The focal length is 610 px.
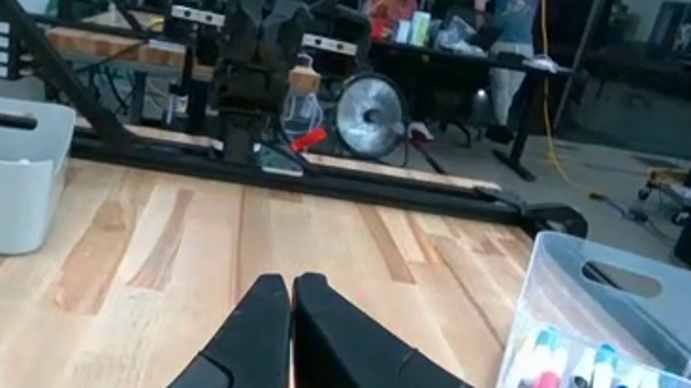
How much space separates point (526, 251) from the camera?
0.730m

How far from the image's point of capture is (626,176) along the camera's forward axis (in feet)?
15.757

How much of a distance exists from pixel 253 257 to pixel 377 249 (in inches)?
5.55

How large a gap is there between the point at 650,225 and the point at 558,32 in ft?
4.764

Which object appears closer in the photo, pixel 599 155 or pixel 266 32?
pixel 266 32

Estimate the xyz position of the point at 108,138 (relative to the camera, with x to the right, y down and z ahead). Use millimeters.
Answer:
(-284, -67, 706)

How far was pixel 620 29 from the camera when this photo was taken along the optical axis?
182.98 inches

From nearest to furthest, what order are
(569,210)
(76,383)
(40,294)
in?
1. (76,383)
2. (40,294)
3. (569,210)

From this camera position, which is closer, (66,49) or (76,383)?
(76,383)

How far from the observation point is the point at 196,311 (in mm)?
445

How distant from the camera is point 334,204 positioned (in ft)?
2.438

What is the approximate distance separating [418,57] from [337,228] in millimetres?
3576

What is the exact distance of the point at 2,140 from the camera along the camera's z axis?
58.0cm

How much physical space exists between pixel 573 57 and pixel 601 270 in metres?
4.309

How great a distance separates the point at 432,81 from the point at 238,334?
4.199 m

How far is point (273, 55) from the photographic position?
52.6 cm

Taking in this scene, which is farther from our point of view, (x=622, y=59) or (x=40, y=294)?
(x=622, y=59)

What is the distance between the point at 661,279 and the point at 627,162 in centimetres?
492.4

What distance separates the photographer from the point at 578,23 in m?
4.483

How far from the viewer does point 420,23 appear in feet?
13.139

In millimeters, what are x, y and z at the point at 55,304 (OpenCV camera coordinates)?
(-204, 78, 406)

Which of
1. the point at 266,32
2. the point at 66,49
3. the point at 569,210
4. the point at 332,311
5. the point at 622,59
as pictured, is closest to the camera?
the point at 332,311

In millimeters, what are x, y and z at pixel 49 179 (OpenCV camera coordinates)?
(-228, -11, 446)
